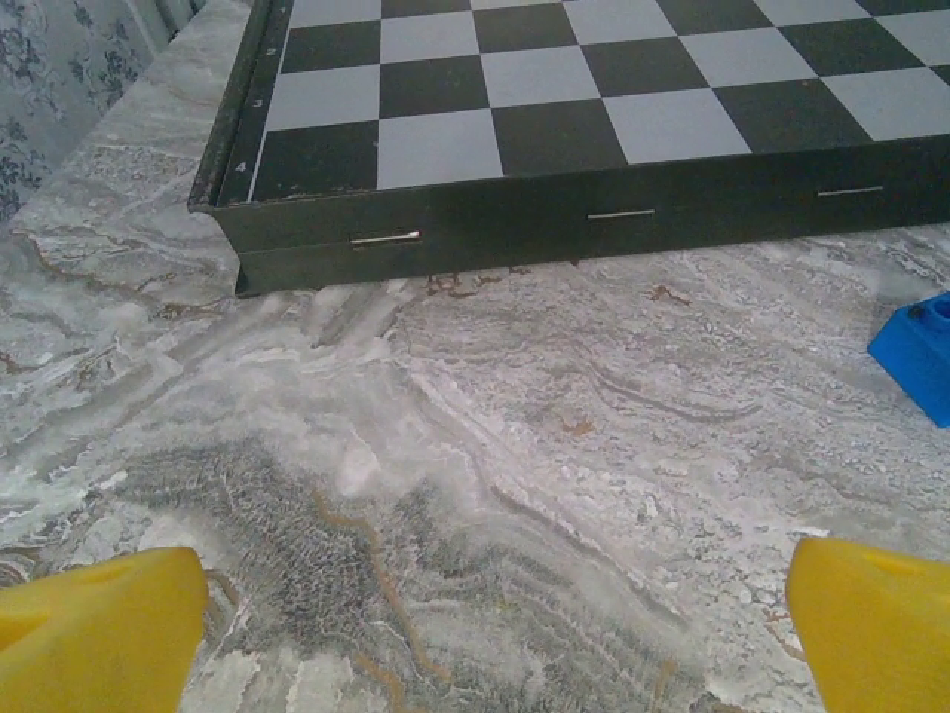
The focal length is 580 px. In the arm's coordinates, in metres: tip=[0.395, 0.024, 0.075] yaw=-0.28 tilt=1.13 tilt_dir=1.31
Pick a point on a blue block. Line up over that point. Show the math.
Blue block: at (912, 345)
Spot straight below the gripper: (497, 659)
Gap right in the image ≈ 0.122 m
Gap up in the image ≈ 0.079 m
Image right, in the arm's axes = (cos(yaw), sin(yaw)) = (cos(-0.28), sin(-0.28)) = (0.961, -0.276)
Image up, in the arm's axes = (-sin(yaw), cos(yaw)) = (0.276, 0.961)
Move = gap right × image right + gap up × image up = 0.122 × (0.961, -0.276) + 0.079 × (0.276, 0.961) = (0.139, 0.042) m
New position = tip + move = (0.395, 0.024) + (0.139, 0.042) = (0.534, 0.066) m
Distance to move = √(0.139² + 0.042²) = 0.145 m
Lined up before the move (within 0.02 m)? 0.145 ≥ 0.02, so no
